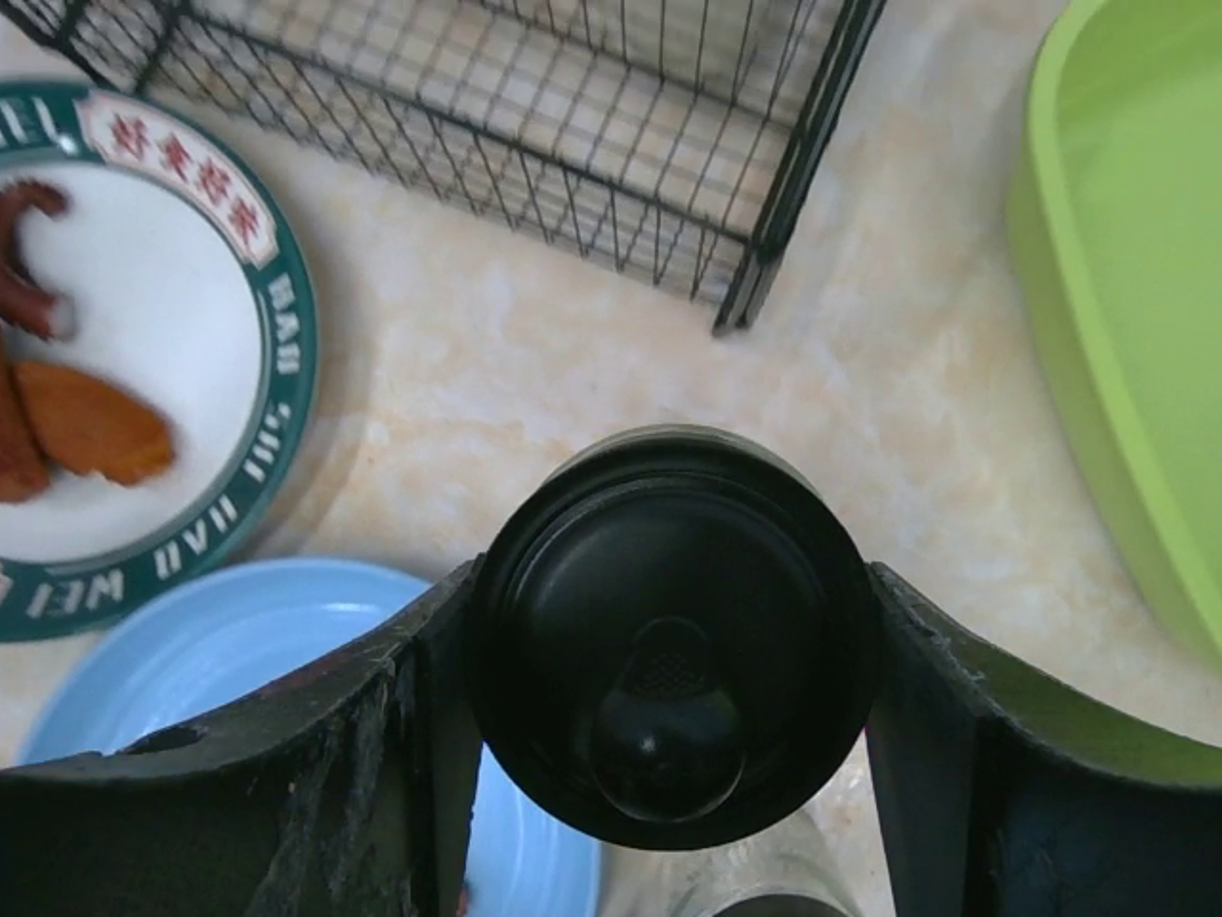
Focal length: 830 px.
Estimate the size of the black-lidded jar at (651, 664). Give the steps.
Actual size ≈ 6.0 cm
Opposite edges: (525, 791), (818, 498)
Size in pixels = √((818 − 525)² + (791 − 498)²) = 414 px
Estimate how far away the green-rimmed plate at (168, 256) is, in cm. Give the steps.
Actual size ≈ 19.0 cm
Opposite edges: (104, 90), (104, 621)
Size in pixels = 621 − 90 = 531 px
Distance = focal length × actual size ÷ size in pixels = 830 × 19.0 ÷ 531 = 29.7 cm
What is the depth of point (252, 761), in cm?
6.4
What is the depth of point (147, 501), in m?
0.30
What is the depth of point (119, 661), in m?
0.28
